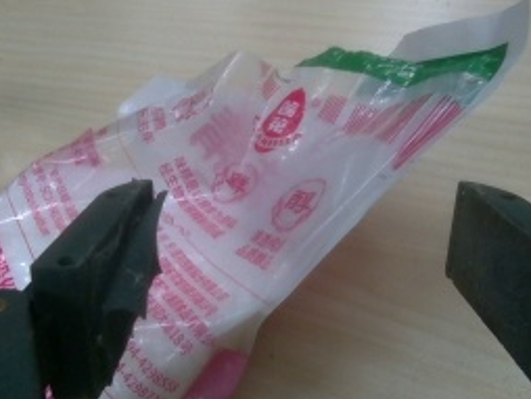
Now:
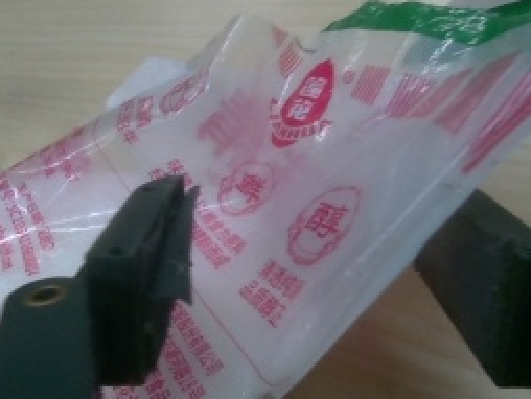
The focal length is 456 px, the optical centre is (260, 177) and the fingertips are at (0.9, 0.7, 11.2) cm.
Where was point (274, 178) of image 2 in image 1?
[257, 175]
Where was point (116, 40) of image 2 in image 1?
[104, 55]
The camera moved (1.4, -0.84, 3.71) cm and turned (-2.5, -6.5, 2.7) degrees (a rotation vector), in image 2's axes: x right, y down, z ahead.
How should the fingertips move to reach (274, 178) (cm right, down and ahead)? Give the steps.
In image 1: (257, 175)
Lens distortion: small
Without the rotation = (257, 175) rotated by (2.5, 6.5, -2.7) degrees = (308, 154)
Shift in x = 308 - 274 = 34 px
Pixels from centre = 308 - 260 = 48 px
Depth = (focal length * move right - pixels from centre * move ahead) / shift = (456 * 1.4 - 48 * 3.71) / 34 = (638.4 - 178.08) / 34 = 460.32 / 34 = 13.5 cm
Right of the camera = (x - centre x) * depth / focal length = (274 - 260) * 13.5 / 456 = 0.4 cm
Down from the camera = (y - centre y) * depth / focal length = (178 - 177) * 13.5 / 456 = 0.0 cm
From the fingertips = (right, down, depth) - fingertips = (0.4, 0.0, 13.5) - (0.9, 0.7, 11.2) = (-0.5, -0.7, 2.3) cm
Is that point where the fingertips would close? no
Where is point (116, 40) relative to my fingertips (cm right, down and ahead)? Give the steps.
In image 1: (104, 55)
Lens distortion: small
Without the rotation = (104, 55) rotated by (2.5, 6.5, -2.7) degrees = (152, 44)
Shift in x = 152 - 116 = 36 px
Pixels from centre = 152 - 260 = -108 px
Depth = (focal length * move right - pixels from centre * move ahead) / shift = (456 * 1.4 - (-108) * 3.71) / 36 = (638.4 - (-400.68)) / 36 = 1039.08 / 36 = 28.9 cm
Right of the camera = (x - centre x) * depth / focal length = (116 - 260) * 28.9 / 456 = -9.1 cm
Down from the camera = (y - centre y) * depth / focal length = (40 - 177) * 28.9 / 456 = -8.7 cm
From the fingertips = (right, down, depth) - fingertips = (-9.1, -8.7, 28.9) - (0.9, 0.7, 11.2) = (-10.0, -9.4, 17.7) cm
Is that point where the fingertips would close? no
